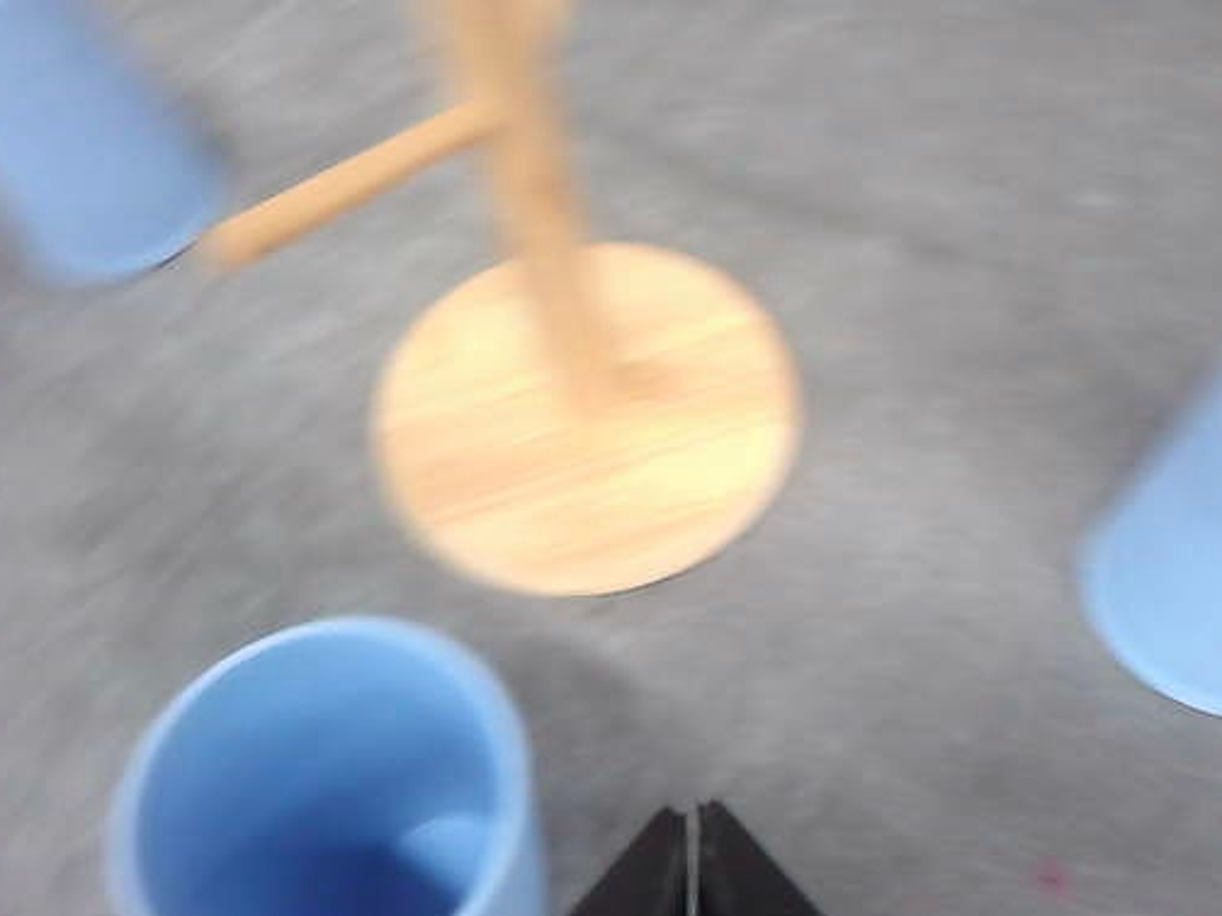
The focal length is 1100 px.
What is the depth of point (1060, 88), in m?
0.465
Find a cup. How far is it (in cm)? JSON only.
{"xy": [324, 851], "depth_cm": 29.7}
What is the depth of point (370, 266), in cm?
44.4
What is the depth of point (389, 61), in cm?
50.3
